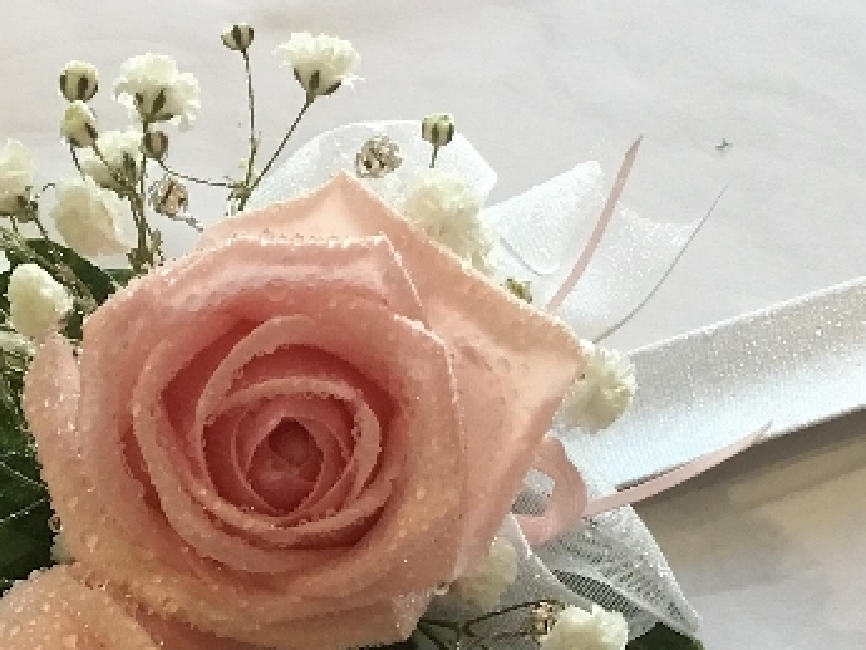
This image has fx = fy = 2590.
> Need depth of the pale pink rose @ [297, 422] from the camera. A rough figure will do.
Approximately 10 inches.
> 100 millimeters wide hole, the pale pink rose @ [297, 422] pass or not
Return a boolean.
True
